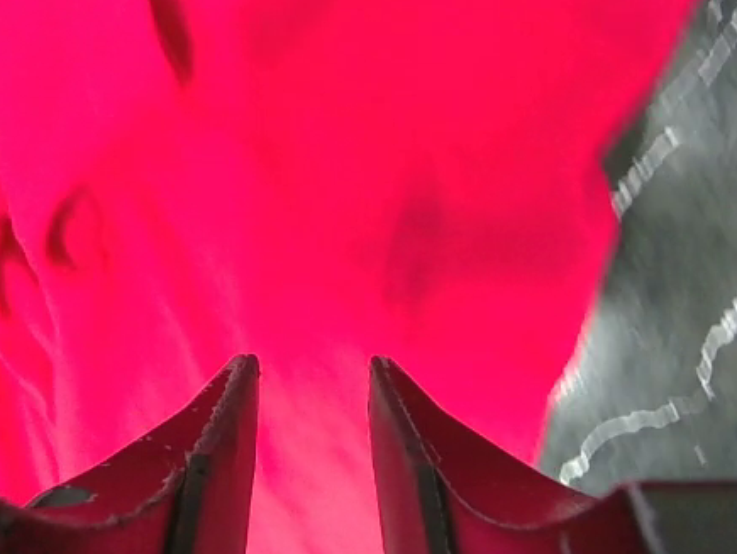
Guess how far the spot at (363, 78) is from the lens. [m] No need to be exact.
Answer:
~0.14 m.
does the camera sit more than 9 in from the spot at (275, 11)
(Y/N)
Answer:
N.
